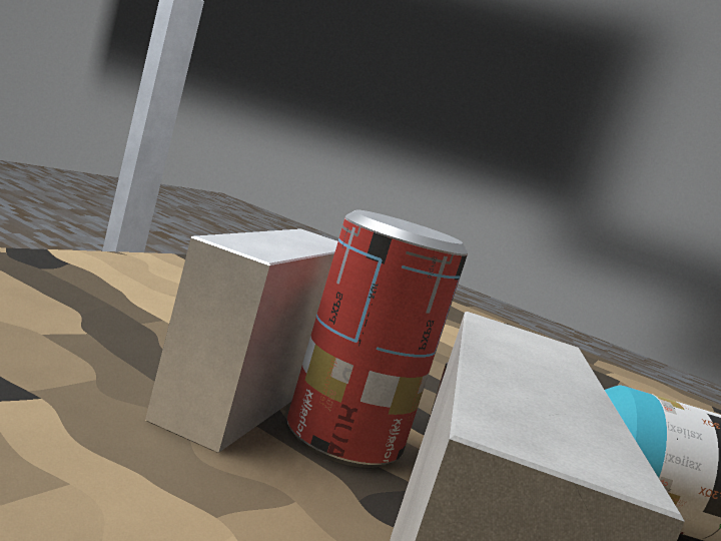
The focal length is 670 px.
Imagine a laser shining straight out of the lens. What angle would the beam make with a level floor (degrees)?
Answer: 10
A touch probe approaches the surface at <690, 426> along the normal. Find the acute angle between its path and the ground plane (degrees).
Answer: 58
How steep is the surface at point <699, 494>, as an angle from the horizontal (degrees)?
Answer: 90
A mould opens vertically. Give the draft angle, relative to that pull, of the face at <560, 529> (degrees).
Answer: 0
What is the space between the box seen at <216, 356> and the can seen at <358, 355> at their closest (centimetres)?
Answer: 0.8
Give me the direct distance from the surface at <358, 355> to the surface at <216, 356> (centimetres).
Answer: 6.8
